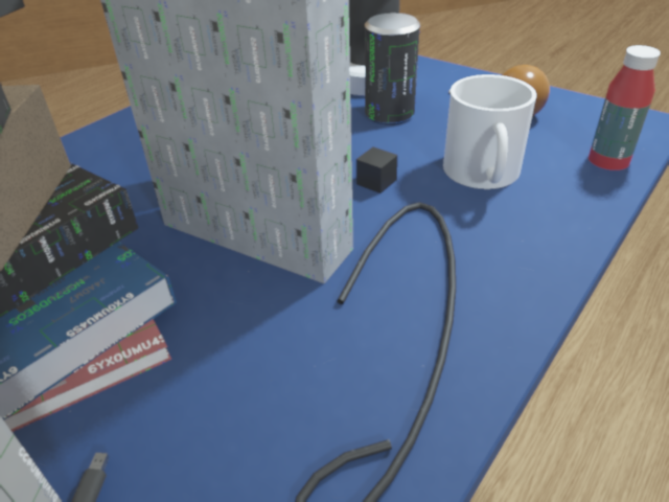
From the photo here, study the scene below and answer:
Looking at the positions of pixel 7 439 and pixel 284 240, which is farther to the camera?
pixel 284 240

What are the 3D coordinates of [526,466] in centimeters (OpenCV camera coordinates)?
(45.1, 50.8, 132.6)

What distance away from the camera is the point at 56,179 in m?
0.476

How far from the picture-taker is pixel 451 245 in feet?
1.740

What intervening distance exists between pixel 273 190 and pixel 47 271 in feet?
0.614

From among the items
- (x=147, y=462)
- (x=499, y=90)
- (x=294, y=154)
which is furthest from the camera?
(x=499, y=90)

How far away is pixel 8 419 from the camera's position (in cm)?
39.5

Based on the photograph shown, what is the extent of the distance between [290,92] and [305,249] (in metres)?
0.144

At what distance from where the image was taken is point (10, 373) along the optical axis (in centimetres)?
38.0

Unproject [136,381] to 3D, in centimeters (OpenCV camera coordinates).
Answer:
(-15.1, 9.9, 43.0)

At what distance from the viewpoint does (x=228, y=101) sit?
1.424ft

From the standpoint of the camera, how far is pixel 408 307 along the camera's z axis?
1.571 feet

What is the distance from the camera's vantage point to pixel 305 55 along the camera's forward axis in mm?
374

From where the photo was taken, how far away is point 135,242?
56.2cm

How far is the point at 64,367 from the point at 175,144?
206 mm

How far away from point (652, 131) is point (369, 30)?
0.370 metres

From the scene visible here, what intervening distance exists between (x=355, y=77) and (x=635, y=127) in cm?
35.9

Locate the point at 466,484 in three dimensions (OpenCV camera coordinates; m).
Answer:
(0.084, 0.149, 0.358)

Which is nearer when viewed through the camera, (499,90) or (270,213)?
(270,213)

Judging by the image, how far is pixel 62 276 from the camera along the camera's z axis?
45.2 centimetres

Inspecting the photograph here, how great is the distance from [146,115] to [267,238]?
0.150 meters

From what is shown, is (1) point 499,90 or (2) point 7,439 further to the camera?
(1) point 499,90

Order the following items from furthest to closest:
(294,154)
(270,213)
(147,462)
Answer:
(270,213), (294,154), (147,462)
